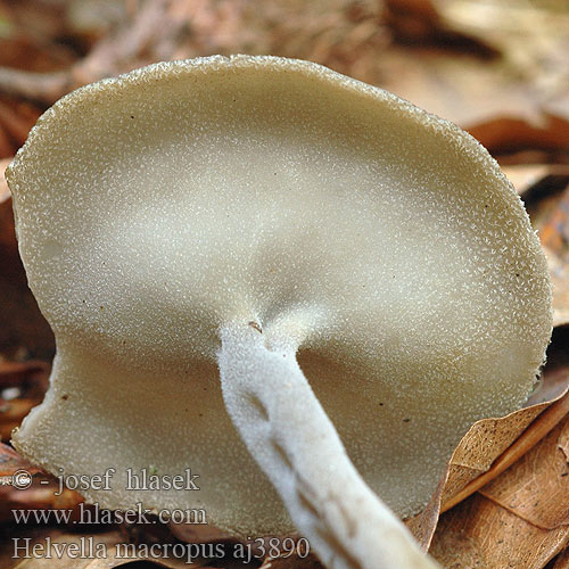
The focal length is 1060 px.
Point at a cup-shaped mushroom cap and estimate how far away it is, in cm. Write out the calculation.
Pixel: (277, 261)
Opposite edges: (22, 252), (550, 306)
Apparent span = sqrt((550 - 22)^2 + (306 - 252)^2) = 531 px
True span: about 3.2 cm
Distance from the camera = focal length * true span / apparent span = 1060 * 3.2 / 531 = 6.4 cm
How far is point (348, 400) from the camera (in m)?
0.067
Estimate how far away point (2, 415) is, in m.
0.078
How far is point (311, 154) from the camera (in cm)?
6.4
